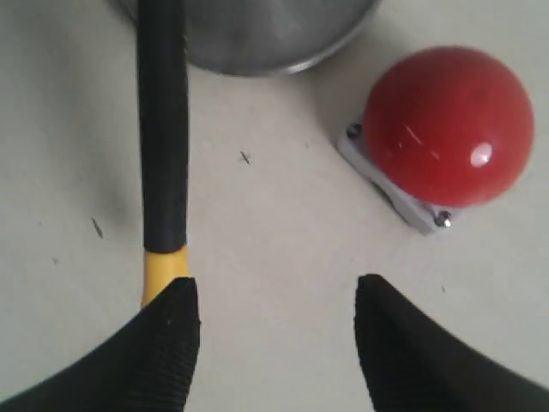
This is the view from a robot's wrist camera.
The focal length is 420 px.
**If you measured straight from the button seen at (449, 127) to the hammer handle seen at (163, 128) with a ruler, what would you get? Tell me briefly.**
About 138 millimeters.

**What's the minimum gripper opening that fits around the button? Answer in a sentence.**
It's about 87 millimeters across.

**between the hammer handle and the button which is further from camera
Tell me briefly.**
Looks like the button.

